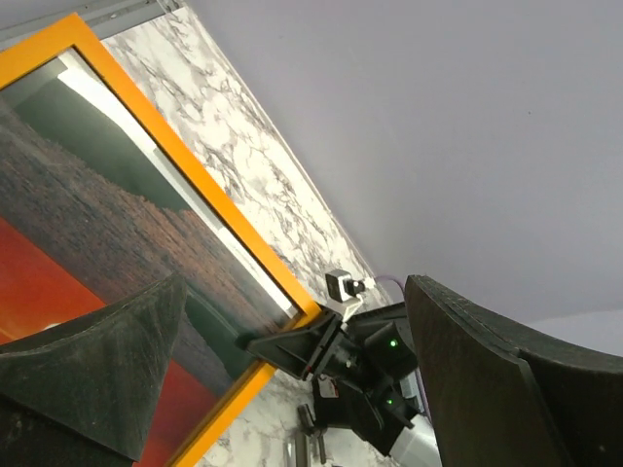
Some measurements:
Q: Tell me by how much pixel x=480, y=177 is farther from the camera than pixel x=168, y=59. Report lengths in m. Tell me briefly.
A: Close to 0.174 metres.
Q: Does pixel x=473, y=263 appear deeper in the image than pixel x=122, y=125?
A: yes
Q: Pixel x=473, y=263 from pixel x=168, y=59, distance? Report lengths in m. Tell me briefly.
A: My estimate is 0.850 metres.
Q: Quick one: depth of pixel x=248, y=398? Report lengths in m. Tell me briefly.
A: Maybe 0.482 metres.
